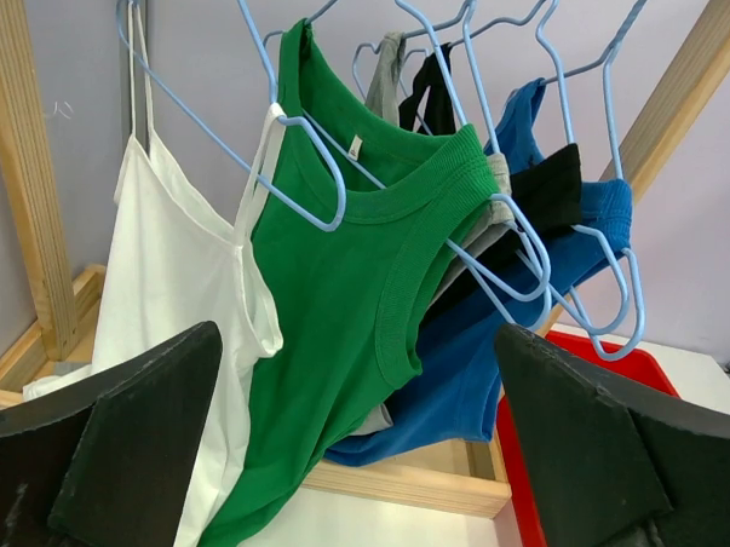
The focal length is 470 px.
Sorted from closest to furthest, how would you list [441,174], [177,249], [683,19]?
[441,174] < [177,249] < [683,19]

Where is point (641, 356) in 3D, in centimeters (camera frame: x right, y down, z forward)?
(44.9, 13.5, 75.8)

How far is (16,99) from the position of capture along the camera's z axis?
382 mm

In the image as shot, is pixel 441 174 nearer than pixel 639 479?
No

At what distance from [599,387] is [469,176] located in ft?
0.634

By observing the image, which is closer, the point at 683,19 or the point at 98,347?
the point at 98,347

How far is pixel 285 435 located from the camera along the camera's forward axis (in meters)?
0.434

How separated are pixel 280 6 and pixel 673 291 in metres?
0.825

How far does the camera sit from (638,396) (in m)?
0.087

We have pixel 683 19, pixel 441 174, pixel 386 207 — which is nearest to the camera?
pixel 441 174

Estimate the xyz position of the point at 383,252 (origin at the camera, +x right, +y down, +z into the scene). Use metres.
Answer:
(0.013, -0.015, 0.332)

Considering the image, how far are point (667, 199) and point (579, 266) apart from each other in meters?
0.607

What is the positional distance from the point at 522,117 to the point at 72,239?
0.549m

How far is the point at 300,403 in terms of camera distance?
0.420 meters

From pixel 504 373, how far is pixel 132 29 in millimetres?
648

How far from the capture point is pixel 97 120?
59.0 cm

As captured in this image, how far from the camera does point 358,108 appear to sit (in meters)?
0.362

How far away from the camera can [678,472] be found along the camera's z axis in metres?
0.064

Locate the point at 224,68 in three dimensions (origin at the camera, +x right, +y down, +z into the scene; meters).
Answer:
(-0.195, -0.284, 0.651)

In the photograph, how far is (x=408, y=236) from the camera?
12.21 inches

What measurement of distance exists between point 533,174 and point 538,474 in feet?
0.743

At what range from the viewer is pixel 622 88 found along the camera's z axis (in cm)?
65.9

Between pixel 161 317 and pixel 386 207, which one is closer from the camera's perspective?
pixel 386 207
